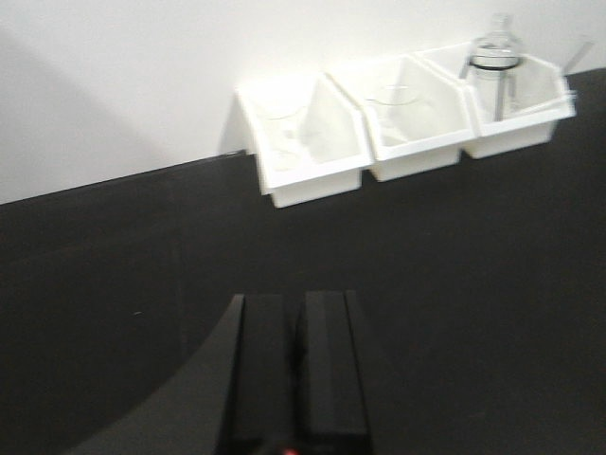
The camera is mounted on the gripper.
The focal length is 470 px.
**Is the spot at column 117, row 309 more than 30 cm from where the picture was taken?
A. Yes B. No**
A

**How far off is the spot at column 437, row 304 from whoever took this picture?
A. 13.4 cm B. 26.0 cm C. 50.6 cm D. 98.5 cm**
C

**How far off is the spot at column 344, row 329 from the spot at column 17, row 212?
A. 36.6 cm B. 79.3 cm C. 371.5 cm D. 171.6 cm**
B

